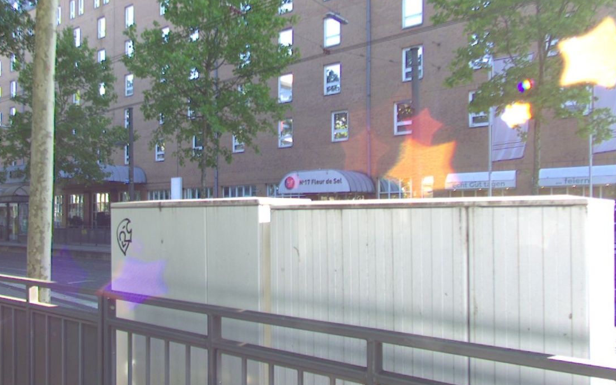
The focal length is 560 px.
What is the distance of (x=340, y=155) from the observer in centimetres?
3309

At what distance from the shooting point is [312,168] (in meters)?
34.1

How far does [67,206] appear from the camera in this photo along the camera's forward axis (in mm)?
49049

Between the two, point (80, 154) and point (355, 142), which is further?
point (355, 142)

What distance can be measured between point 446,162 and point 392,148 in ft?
9.93

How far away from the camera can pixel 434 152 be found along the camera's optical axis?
30.1 m

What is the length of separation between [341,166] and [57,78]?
1148 inches

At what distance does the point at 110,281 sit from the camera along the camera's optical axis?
45.4ft

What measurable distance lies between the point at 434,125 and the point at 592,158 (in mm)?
7035

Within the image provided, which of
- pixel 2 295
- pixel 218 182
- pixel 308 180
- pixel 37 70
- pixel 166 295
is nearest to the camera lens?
pixel 37 70

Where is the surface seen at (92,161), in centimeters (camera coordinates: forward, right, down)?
(3066, -1239, -173)

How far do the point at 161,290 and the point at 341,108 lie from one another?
22601 millimetres

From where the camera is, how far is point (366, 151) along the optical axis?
32.2m

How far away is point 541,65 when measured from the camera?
48.7 ft

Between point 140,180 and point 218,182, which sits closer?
point 218,182

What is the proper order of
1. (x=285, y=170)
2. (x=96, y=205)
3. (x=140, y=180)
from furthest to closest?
(x=96, y=205) → (x=140, y=180) → (x=285, y=170)

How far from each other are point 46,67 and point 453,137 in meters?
27.2

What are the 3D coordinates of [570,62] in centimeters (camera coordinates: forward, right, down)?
(1295, 539, -263)

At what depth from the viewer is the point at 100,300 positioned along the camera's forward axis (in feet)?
31.1

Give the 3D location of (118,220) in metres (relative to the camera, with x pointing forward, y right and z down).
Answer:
(2.93, -1.03, 0.15)

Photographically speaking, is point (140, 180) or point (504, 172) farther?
point (140, 180)

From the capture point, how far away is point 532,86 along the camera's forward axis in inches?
579

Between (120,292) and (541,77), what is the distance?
11.1 m
